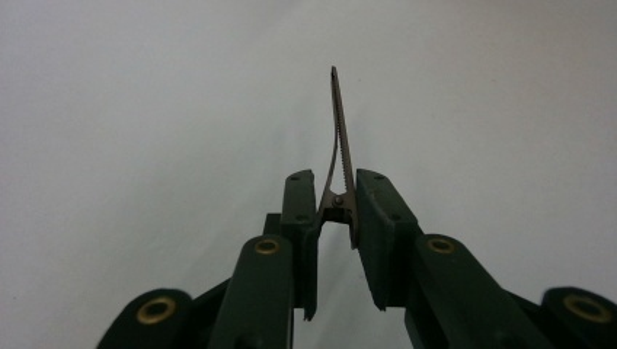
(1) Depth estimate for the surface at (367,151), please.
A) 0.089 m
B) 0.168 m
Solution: B
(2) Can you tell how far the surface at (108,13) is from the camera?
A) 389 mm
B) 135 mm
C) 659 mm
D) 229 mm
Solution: D
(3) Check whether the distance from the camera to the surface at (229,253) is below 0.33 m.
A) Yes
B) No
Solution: A
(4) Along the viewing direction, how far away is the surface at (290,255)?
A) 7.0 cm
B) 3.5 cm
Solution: A
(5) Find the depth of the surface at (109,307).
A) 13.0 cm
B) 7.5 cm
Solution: A
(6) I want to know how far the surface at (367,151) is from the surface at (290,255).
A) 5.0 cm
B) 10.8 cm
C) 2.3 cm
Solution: B
